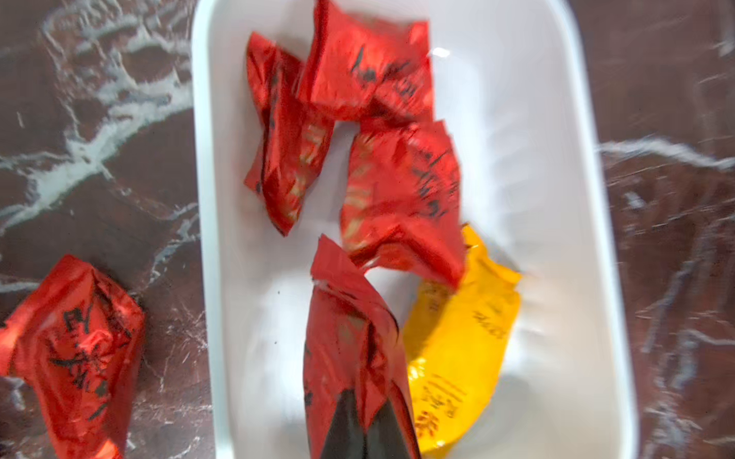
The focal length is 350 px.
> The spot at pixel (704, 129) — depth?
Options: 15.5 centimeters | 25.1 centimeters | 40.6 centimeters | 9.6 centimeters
25.1 centimeters
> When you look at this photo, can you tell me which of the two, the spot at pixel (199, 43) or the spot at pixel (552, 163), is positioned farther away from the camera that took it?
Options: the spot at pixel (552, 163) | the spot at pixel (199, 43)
the spot at pixel (552, 163)
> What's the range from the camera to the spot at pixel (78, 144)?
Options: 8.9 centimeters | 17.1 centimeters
17.1 centimeters
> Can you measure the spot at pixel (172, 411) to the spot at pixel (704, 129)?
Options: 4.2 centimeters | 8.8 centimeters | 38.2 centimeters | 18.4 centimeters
38.2 centimeters
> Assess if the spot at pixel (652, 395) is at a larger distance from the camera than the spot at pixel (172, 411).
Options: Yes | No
Yes
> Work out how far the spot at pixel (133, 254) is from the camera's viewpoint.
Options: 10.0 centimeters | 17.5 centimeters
17.5 centimeters
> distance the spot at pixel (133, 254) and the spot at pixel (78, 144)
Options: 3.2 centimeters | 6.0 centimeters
6.0 centimeters
